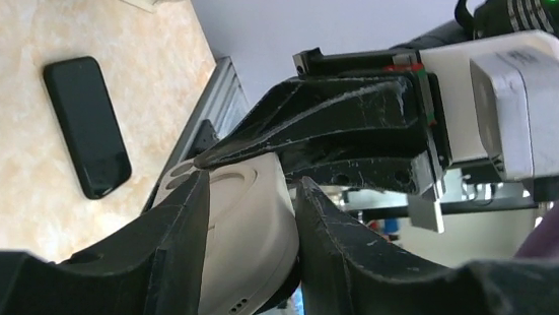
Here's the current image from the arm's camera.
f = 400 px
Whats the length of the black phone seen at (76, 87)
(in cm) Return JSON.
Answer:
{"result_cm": 15.0}
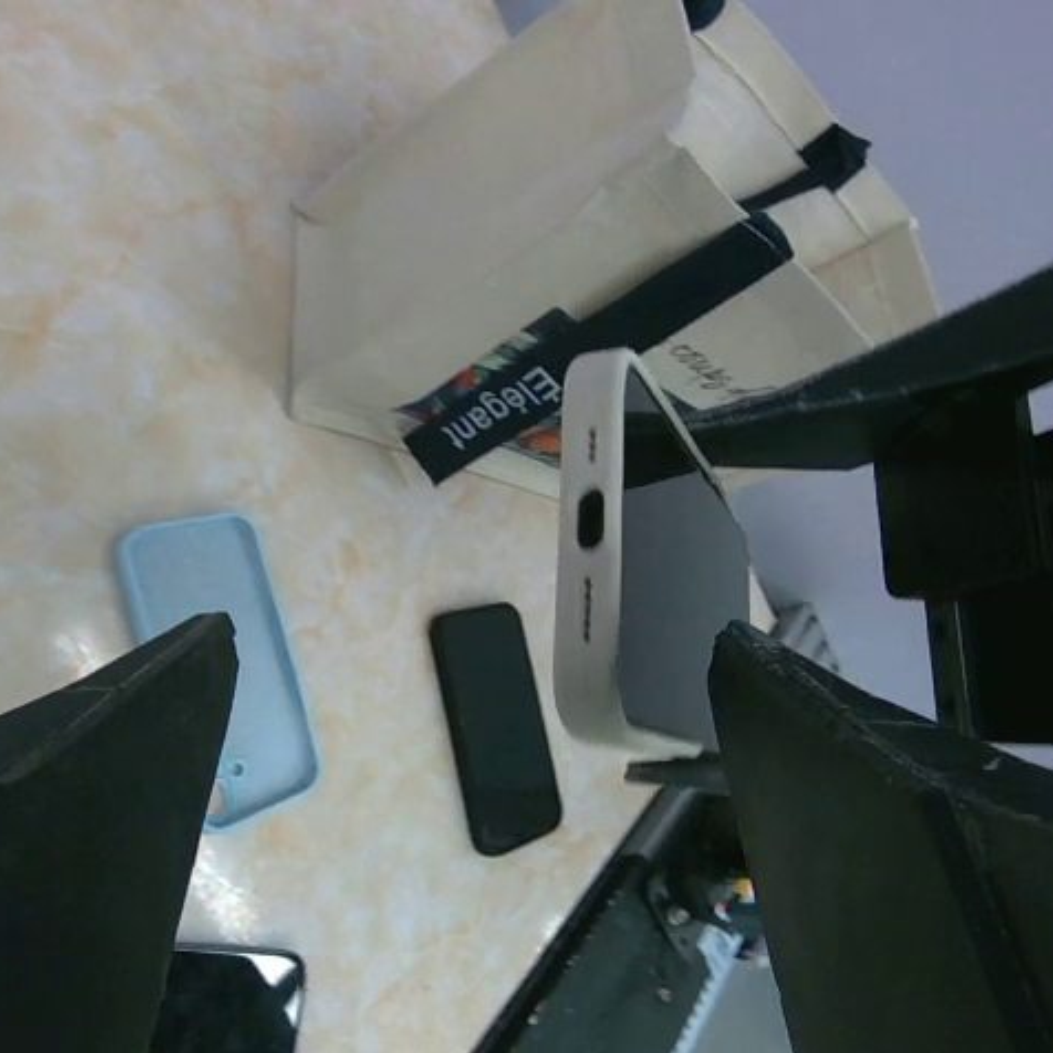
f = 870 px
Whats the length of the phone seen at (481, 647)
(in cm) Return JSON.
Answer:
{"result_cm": 15.0}
